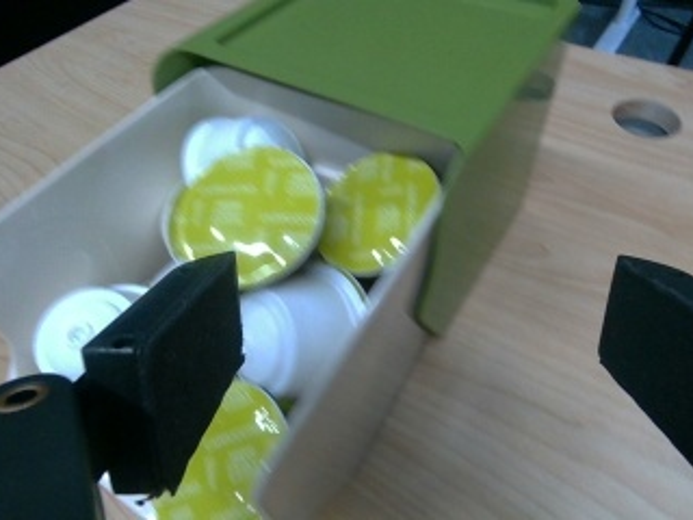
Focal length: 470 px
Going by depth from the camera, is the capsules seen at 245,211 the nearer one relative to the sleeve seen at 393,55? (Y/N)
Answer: Y.
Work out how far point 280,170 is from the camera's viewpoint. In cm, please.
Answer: Approx. 16.5 cm.
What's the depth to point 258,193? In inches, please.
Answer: Approx. 6.4 in.
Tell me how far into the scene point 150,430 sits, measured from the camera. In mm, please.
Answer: Approx. 66 mm.
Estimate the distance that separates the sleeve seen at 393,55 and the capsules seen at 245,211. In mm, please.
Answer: Approx. 92 mm.
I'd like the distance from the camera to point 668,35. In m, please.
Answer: Approx. 1.545 m.
